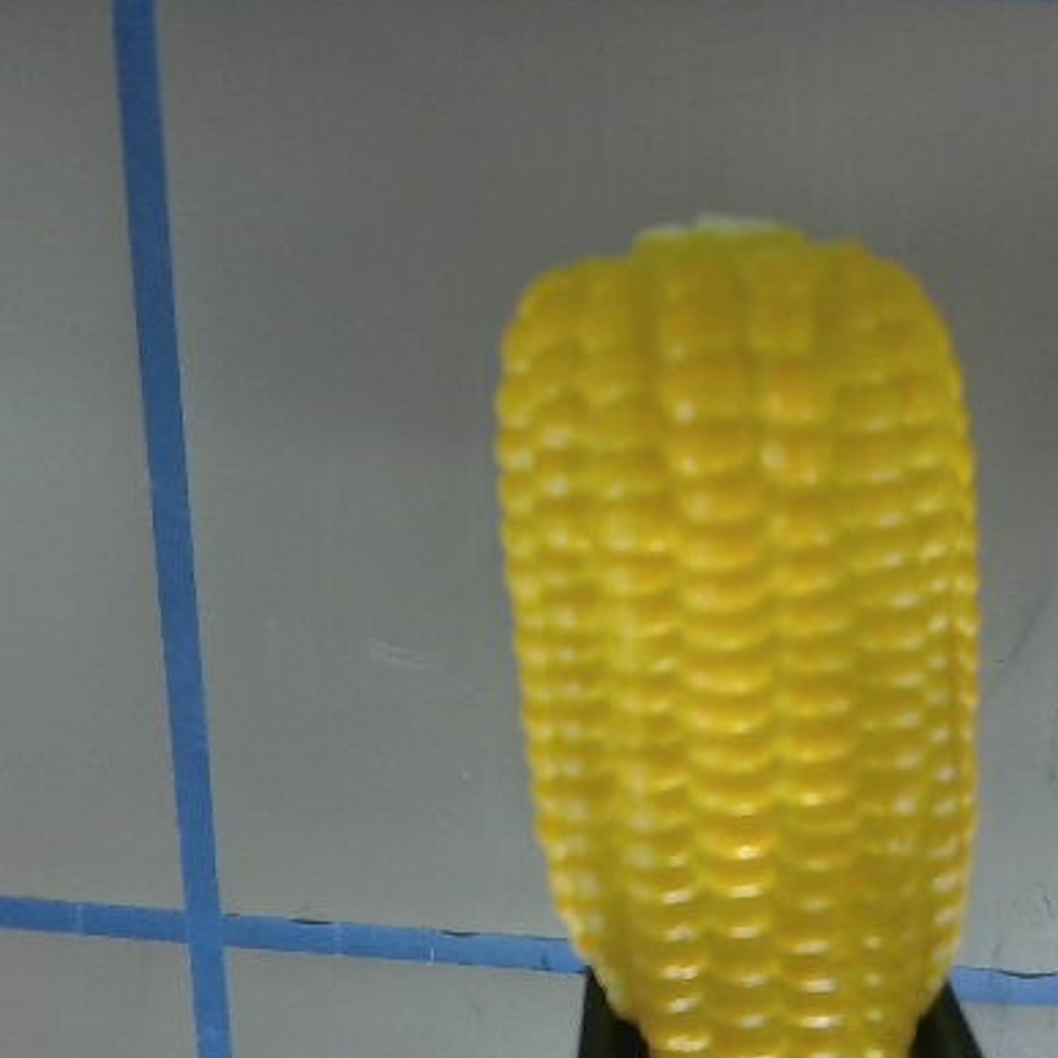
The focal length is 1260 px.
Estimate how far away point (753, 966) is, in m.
0.13
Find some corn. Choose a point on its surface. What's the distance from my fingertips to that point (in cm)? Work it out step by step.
Where the fingertips would meet: at (759, 1030), depth ≈ 16.0 cm
Corn: at (737, 489), depth ≈ 12.2 cm
Ahead = object depth − fingertip depth = 12.2 − 16.0 = -3.8 cm
Right of the fingertips ≈ -0.5 cm
Down from the fingertips ≈ -6.6 cm
Distance = √(ahead² + right² + down²) = √((-3.8)² + (-0.5)² + (-6.6)²) = 7.6 cm
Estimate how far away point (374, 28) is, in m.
0.27
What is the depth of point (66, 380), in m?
0.30
